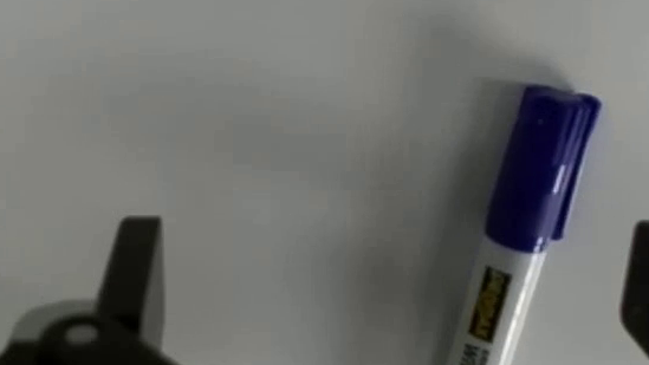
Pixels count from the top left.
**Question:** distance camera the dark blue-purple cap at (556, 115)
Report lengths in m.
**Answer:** 0.197 meters.

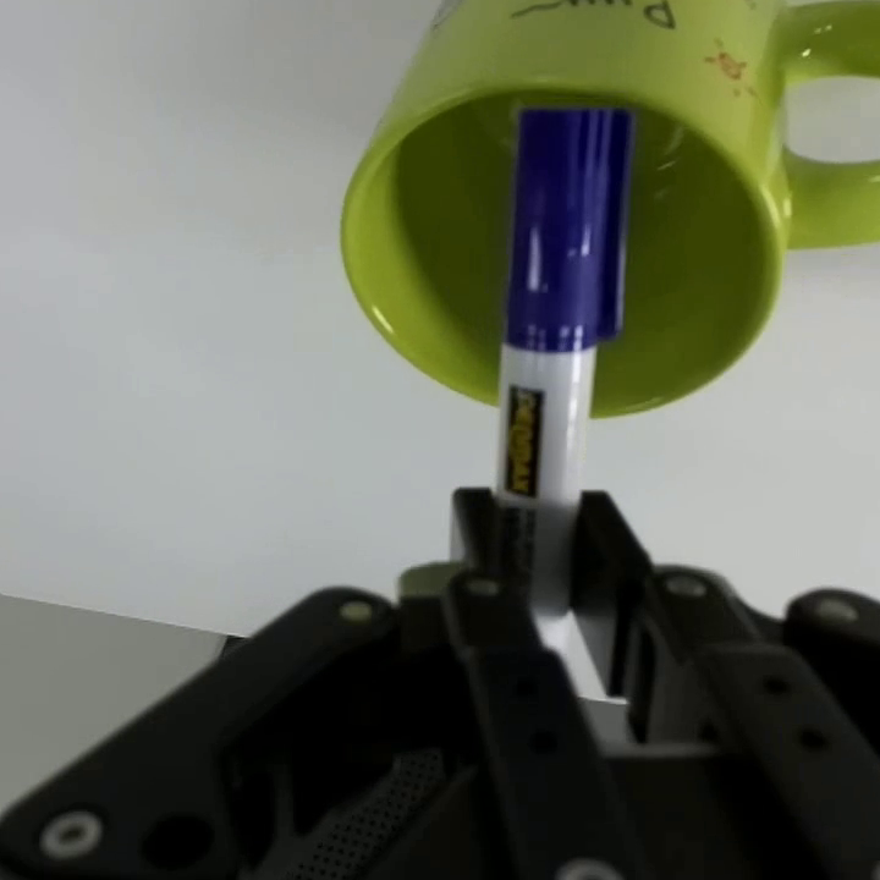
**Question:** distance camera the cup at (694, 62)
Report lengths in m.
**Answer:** 0.135 meters.

